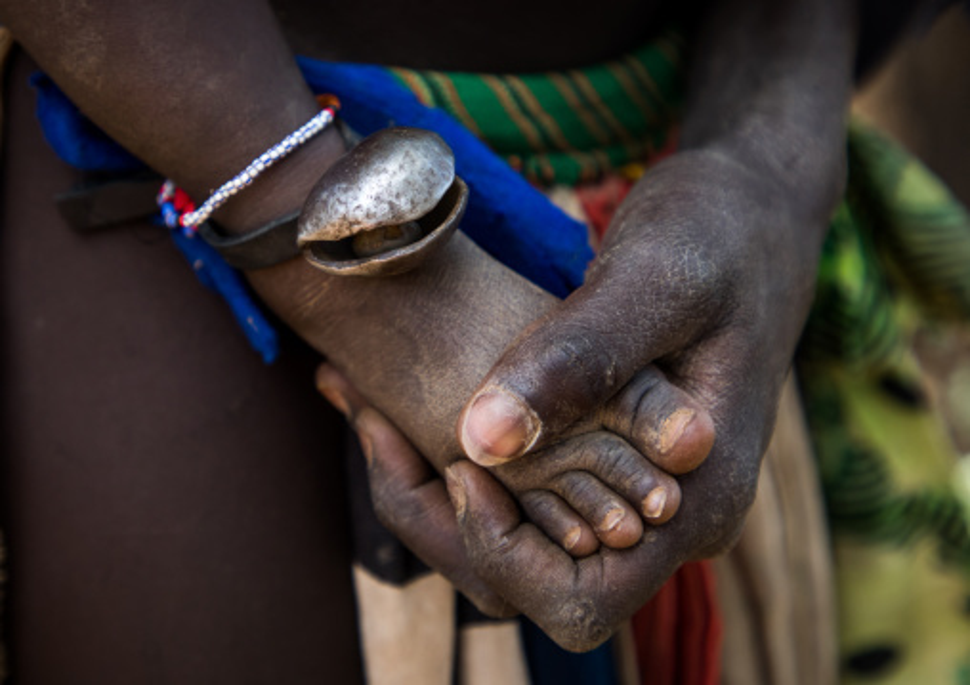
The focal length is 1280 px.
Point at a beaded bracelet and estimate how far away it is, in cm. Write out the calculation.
Pixel: (258, 166)
Endpoints: (182, 226), (338, 105)
Apparent size = √((338 - 182)² + (226 - 105)²) = 197 px
True size ≈ 5.1 cm
Distance from the camera = focal length × true size / apparent size = 1280 × 5.1 / 197 = 33.1 cm
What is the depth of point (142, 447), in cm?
36.7
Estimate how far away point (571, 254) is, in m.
0.363
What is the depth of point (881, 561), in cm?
48.6
